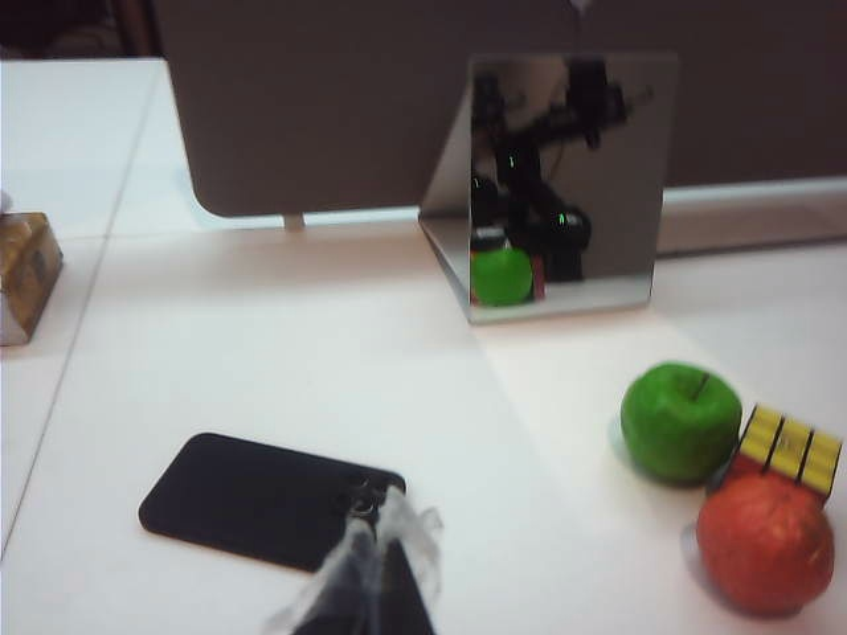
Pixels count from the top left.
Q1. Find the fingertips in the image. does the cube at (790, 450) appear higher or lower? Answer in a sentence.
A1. In the image, the cube at (790, 450) appears higher than the fingertips.

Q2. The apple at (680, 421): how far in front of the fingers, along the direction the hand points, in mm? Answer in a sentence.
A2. In the pointing direction, the distance still to close between the jaws and the apple at (680, 421) is 258 mm.

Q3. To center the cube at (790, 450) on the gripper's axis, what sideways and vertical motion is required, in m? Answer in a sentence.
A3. In the gripper's frame, pointing the fingers straight at the cube at (790, 450) calls for a shift of 0.241 m to the right and 0.189 m down.

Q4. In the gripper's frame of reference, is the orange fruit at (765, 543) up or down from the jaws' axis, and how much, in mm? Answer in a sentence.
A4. The up/down offset of the orange fruit at (765, 543) from the tool axis, in the gripper frame, is 192 mm down.

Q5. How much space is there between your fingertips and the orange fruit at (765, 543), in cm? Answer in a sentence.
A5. The Euclidean distance from the gripper fingertips to the orange fruit at (765, 543) is 32.1 cm.

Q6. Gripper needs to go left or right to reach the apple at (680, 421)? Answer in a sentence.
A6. Relative to my fingers, the apple at (680, 421) is on my right.

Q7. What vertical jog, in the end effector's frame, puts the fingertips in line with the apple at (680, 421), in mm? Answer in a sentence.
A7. The TCP, moving up or down in the gripper's frame to center on the apple at (680, 421), needs to go 177 mm down.

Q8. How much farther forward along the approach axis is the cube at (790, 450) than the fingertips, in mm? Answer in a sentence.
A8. To be level with the cube at (790, 450), the gripper must still advance 244 mm.

